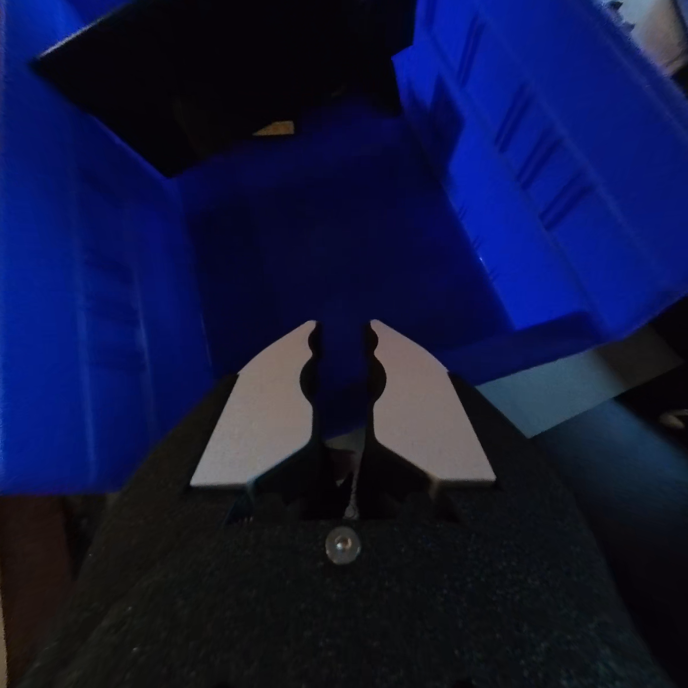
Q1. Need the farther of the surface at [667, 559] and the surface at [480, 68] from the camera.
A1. surface at [667, 559]

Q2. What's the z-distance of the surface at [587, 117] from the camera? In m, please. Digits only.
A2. 0.100

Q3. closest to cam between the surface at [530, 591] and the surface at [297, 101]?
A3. surface at [530, 591]

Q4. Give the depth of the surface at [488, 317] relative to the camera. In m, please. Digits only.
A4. 0.171

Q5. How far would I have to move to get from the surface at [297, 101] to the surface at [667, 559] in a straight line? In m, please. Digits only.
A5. 0.397

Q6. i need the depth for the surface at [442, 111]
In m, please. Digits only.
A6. 0.172

